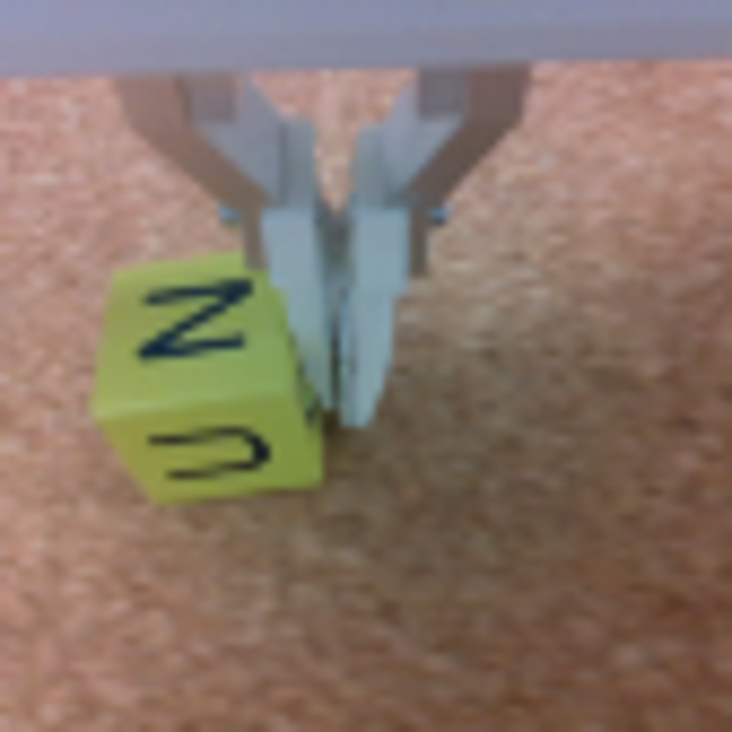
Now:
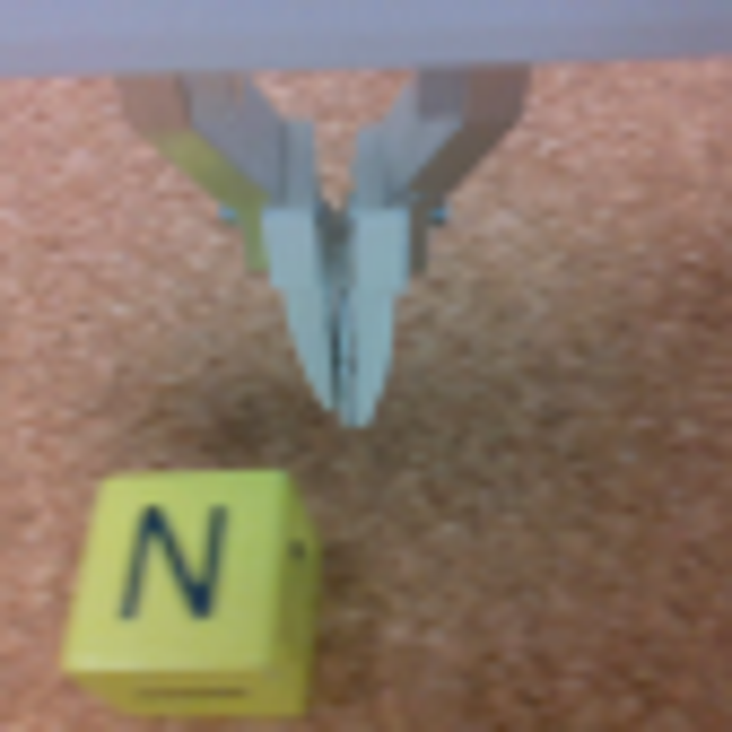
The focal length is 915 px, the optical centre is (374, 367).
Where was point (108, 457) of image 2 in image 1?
out of view
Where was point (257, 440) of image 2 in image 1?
out of view
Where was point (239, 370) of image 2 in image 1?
out of view
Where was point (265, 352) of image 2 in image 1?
out of view
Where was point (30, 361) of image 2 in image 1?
out of view
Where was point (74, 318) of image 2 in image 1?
out of view
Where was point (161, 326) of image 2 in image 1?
out of view
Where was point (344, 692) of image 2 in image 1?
out of view
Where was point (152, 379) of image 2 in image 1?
out of view
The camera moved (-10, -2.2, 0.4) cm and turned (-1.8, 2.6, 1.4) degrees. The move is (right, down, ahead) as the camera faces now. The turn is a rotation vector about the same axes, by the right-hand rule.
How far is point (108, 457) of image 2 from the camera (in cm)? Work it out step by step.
Match in image 1: out of view, so can't triangulate
Depth ≈ 20.2 cm
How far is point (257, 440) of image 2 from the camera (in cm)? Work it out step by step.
Match in image 1: out of view, so can't triangulate
Depth ≈ 20.1 cm
